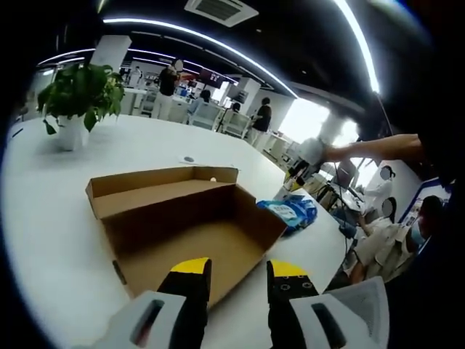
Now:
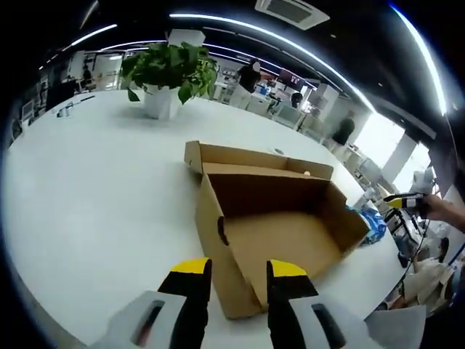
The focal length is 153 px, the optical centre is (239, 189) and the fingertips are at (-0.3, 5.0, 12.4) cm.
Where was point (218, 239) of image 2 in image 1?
[119, 279]
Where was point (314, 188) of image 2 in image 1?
[221, 195]
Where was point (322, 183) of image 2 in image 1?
[228, 188]
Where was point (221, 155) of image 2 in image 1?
[119, 185]
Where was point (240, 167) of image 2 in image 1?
[141, 192]
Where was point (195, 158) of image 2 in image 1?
[91, 198]
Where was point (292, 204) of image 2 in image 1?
[203, 216]
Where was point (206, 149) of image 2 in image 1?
[102, 183]
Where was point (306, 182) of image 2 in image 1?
[211, 192]
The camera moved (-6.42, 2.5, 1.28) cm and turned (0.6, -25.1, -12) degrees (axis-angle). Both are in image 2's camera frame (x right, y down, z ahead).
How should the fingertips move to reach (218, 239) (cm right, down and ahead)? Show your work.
In image 1: (119, 279)
Lens distortion: too large to triangulate
Depth by eye ≈ 13.6 cm
Right of the camera ≈ -2.0 cm
Down from the camera ≈ 4.7 cm
Offset = (right, down, depth) - fingertips = (-2.0, 4.7, 13.6) - (-0.3, 5.0, 12.4) = (-1.7, -0.3, 1.2) cm
Between the fingers? maybe
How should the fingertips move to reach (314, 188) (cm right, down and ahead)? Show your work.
In image 1: (221, 195)
Lens distortion: too large to triangulate
Depth by eye ≈ 30.4 cm
Right of the camera ≈ 16.2 cm
Down from the camera ≈ -0.1 cm
Offset = (right, down, depth) - fingertips = (16.2, -0.1, 30.4) - (-0.3, 5.0, 12.4) = (16.5, -5.1, 18.0) cm
Between the fingers? no
